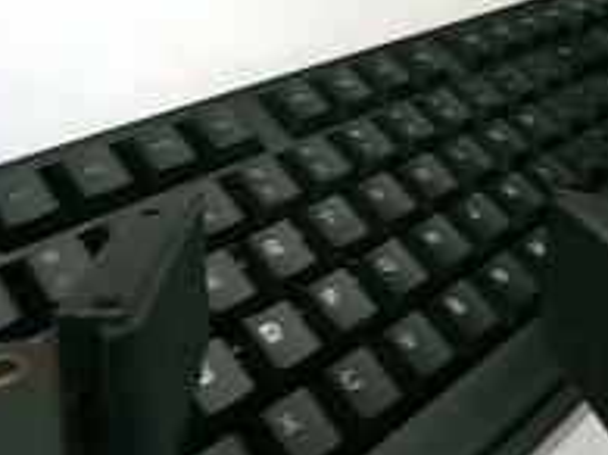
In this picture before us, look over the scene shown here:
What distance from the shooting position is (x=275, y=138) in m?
0.193

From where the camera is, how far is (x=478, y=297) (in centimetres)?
17.5

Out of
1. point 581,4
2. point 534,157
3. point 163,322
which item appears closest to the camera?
point 163,322

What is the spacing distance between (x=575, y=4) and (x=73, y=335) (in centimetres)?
28.6

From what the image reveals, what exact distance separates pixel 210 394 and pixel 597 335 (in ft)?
0.259

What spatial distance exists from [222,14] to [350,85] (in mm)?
73

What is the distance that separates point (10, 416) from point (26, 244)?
0.100 meters

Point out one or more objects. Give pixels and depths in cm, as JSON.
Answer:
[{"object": "keys", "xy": [363, 194], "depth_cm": 18.4}]

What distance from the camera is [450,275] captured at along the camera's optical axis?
7.14 inches

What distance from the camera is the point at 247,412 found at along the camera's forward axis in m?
0.146

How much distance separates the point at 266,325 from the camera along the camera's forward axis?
0.153 m

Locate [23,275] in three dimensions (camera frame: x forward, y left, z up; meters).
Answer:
(0.147, 0.060, -0.010)

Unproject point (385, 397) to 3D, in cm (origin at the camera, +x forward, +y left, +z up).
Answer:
(15.1, -1.8, -3.7)

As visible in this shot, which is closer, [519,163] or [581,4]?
[519,163]

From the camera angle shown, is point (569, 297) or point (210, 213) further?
point (210, 213)

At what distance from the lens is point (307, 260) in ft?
0.546

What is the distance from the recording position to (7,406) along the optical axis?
63 millimetres

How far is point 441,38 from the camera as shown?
24.6cm
